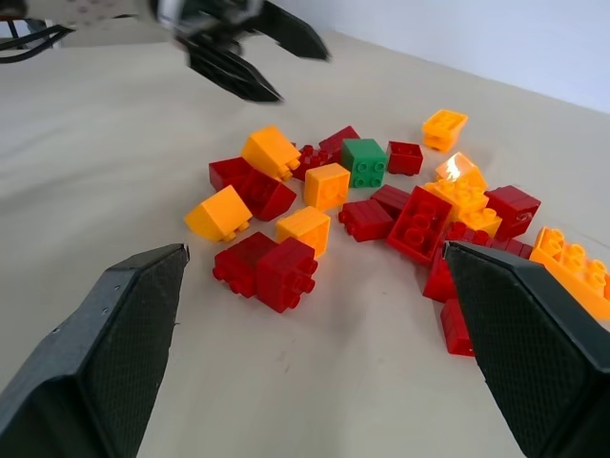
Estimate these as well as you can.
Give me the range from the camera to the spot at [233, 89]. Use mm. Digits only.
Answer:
280
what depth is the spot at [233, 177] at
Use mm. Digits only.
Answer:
292
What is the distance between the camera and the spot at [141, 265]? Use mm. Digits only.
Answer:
78
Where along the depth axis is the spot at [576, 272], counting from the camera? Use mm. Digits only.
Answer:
235
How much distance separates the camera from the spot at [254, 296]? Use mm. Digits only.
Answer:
235
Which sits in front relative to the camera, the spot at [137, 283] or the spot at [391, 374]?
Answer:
spot at [137, 283]
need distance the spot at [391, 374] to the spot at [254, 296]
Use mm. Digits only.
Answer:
92
